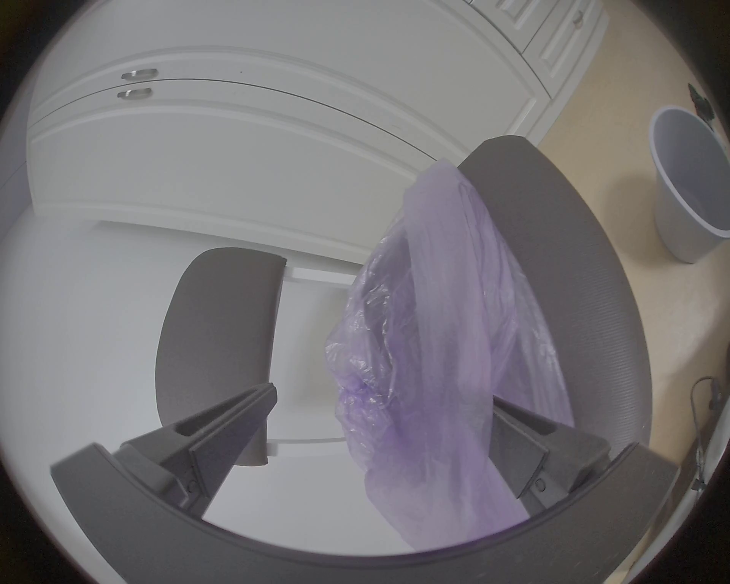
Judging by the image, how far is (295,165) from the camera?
0.391m

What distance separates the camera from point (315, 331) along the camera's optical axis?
66.3cm

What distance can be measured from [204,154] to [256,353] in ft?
1.476

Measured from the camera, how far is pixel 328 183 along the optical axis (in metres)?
0.441

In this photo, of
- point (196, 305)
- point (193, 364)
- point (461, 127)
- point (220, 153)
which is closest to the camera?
point (193, 364)

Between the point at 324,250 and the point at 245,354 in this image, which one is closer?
the point at 245,354

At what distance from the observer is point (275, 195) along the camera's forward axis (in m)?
0.433

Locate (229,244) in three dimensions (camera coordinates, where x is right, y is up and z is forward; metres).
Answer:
(-0.402, 0.145, 0.507)

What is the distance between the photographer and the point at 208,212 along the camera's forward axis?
1.353ft

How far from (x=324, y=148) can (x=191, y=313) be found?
42.6 centimetres

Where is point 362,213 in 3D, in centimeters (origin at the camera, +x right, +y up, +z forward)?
(-0.7, 22.0, 52.6)

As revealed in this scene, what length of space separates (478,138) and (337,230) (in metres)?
0.471

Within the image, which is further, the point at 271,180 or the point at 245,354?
the point at 271,180

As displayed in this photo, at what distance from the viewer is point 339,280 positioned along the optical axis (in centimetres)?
42.3

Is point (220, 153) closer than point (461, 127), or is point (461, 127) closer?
point (220, 153)

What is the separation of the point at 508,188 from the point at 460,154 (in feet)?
1.374

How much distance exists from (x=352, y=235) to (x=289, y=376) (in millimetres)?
464

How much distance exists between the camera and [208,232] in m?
0.454

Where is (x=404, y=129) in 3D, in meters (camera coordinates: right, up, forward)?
(0.090, 0.373, 0.365)

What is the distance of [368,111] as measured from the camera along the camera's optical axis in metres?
0.326

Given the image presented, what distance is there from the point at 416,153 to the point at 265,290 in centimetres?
46.5

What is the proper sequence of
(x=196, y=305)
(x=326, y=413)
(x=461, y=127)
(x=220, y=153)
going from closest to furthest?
(x=196, y=305)
(x=220, y=153)
(x=461, y=127)
(x=326, y=413)

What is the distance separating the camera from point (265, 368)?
29.7cm
